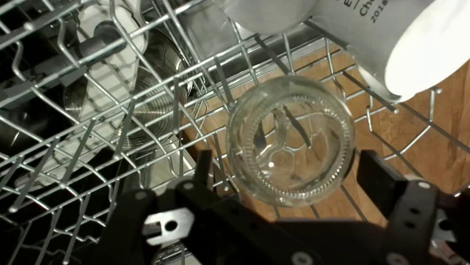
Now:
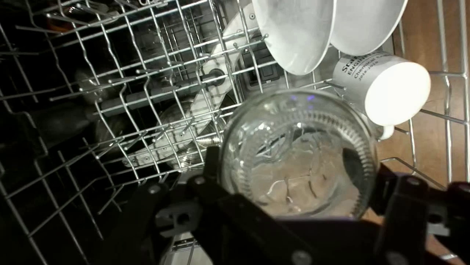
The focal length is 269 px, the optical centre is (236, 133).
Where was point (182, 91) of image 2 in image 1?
[51, 83]
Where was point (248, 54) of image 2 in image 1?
out of view
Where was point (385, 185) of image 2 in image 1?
on the gripper
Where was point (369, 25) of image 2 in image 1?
out of view
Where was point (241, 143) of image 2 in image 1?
moved
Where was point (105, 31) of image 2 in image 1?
out of view
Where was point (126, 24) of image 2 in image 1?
out of view
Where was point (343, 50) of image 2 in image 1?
out of view
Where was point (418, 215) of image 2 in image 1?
on the gripper
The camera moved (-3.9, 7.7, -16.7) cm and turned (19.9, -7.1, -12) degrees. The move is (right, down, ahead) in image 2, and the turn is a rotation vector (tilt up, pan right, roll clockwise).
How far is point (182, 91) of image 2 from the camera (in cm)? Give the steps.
Match in image 1: (51, 83)
Lens distortion: small
Corrected for the turn = (51, 83) rotated by (-19.9, 7.1, 12) degrees = (104, 146)
Parallax in x = 104 − 182 = -78 px
Pixels from centre = 104 − 236 = -132 px
Depth = (focal length × move right − pixels from centre × move ahead) / parallax = (269 × (-3.9) − (-132) × (-16.7)) / (-78) = (-1049.1 − 2204.4) / (-78) = -3253.5 / (-78) = 41.7 cm
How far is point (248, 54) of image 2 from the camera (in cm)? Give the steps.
Match in image 1: out of view, so can't triangulate
Estimated depth ≈ 43.2 cm
